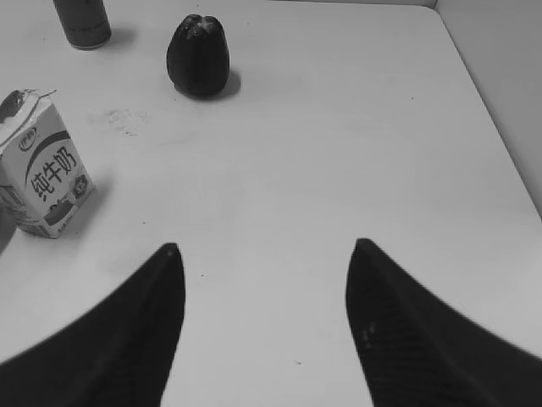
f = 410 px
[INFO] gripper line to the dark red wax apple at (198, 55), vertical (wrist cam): Up by 2.4 centimetres
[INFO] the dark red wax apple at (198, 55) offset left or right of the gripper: Left by 6.0 centimetres
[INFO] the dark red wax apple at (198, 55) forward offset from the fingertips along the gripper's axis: 31.2 centimetres
